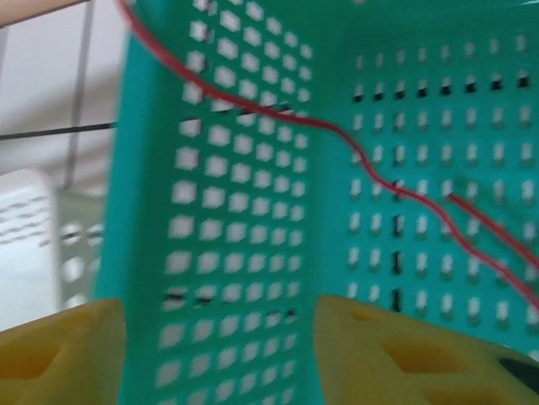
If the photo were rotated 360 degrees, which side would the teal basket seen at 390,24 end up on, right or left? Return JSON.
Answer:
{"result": "right"}
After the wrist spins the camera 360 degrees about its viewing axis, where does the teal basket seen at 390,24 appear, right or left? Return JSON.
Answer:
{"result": "right"}
